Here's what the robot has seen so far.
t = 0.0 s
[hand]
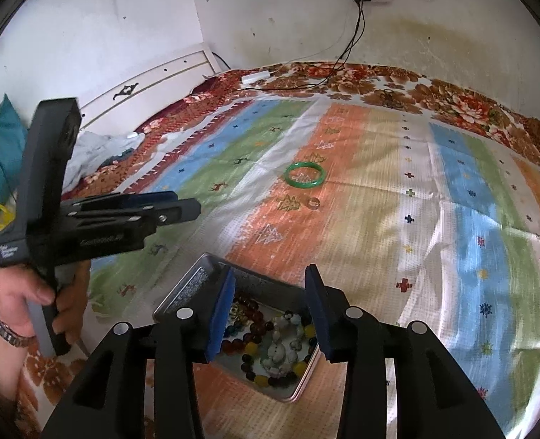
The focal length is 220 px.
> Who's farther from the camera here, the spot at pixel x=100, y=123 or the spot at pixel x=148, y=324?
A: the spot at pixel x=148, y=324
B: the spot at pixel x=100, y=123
B
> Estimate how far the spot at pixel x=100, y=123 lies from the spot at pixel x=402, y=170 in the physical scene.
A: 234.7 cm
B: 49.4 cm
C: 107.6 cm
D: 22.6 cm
C
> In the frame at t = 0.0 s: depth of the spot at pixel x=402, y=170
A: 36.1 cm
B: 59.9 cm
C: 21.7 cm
A
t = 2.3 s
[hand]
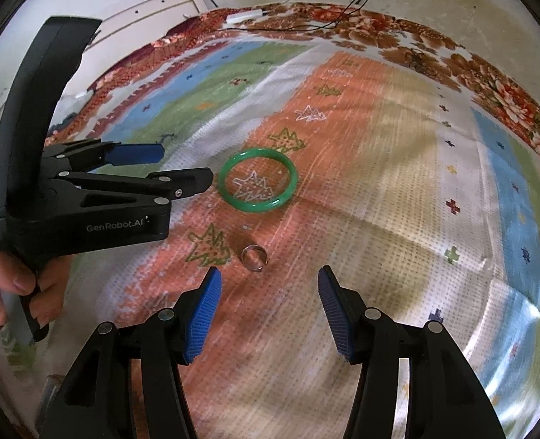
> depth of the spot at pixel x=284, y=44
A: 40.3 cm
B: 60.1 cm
A
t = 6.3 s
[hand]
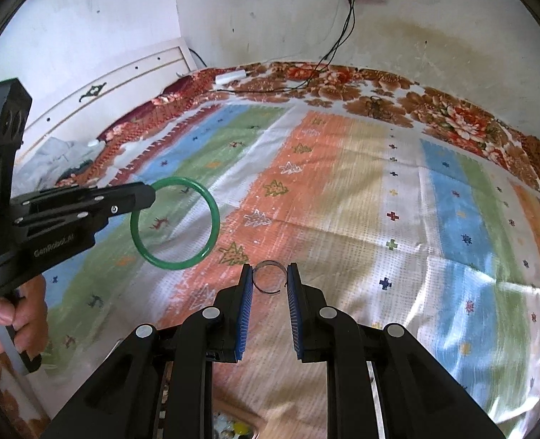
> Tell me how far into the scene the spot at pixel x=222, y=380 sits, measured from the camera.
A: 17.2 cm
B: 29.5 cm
A
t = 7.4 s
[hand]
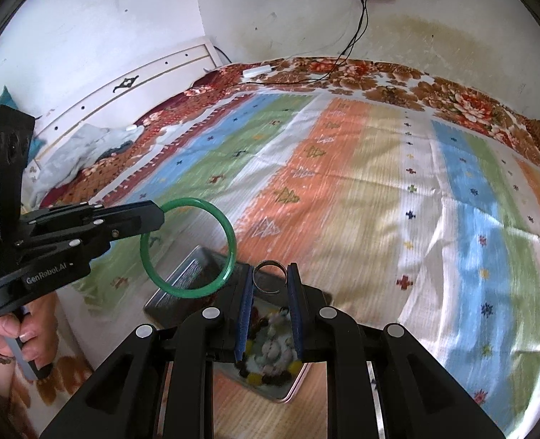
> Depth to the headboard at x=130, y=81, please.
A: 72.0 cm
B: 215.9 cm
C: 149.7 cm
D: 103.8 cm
A
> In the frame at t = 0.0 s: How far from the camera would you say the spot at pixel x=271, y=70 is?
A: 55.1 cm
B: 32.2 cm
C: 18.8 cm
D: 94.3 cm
D
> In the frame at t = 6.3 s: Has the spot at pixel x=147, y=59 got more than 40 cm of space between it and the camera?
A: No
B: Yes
B
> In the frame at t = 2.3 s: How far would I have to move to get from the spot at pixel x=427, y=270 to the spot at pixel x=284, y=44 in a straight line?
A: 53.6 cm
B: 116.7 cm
A
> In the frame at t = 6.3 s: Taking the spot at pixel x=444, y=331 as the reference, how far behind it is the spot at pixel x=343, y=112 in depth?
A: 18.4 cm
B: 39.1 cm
B
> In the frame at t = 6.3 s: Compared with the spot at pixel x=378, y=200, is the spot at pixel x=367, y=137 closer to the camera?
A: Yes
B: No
B
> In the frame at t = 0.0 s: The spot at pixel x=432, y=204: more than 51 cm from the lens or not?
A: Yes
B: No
B
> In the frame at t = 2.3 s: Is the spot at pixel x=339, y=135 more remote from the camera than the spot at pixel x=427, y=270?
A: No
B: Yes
B
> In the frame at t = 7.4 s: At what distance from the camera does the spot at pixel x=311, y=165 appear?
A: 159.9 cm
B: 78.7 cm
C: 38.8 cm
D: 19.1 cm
C
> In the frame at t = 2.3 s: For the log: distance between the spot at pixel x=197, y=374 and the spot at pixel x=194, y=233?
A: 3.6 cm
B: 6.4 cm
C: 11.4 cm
C
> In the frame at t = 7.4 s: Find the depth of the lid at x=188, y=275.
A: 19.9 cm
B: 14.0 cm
A
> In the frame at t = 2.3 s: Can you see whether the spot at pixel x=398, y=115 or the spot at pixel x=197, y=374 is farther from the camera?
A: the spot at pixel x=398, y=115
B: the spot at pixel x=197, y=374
A
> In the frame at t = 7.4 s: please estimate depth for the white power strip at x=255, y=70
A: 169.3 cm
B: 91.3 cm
B
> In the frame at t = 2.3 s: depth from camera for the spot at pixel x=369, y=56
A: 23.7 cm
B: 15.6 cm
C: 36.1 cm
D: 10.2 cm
C
